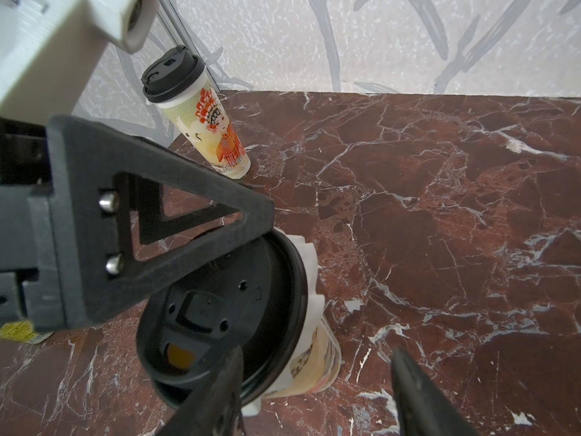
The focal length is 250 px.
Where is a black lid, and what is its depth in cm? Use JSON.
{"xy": [174, 72], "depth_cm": 31.8}
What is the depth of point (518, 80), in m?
0.388
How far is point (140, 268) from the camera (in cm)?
9.6
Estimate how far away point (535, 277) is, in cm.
24.7
